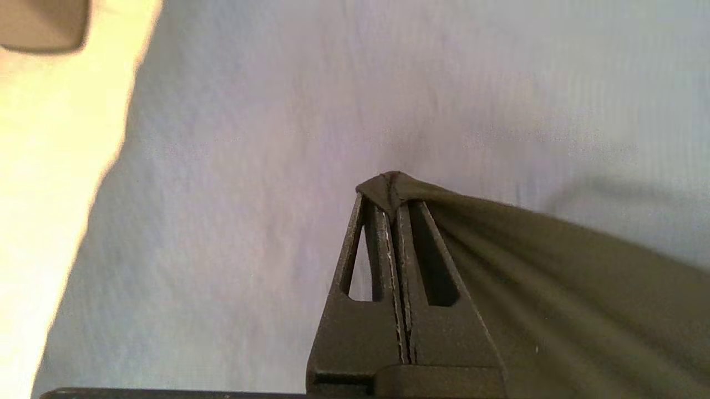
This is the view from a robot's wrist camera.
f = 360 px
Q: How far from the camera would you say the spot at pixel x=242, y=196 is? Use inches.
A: Looks like 9.7 inches.
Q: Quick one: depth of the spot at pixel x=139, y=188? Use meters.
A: 0.244 meters.
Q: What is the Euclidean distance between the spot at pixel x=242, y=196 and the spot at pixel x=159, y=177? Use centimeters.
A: The distance is about 5.8 centimeters.
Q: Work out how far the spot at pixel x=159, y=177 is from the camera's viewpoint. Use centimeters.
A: About 24.5 centimeters from the camera.
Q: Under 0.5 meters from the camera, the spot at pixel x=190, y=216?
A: yes
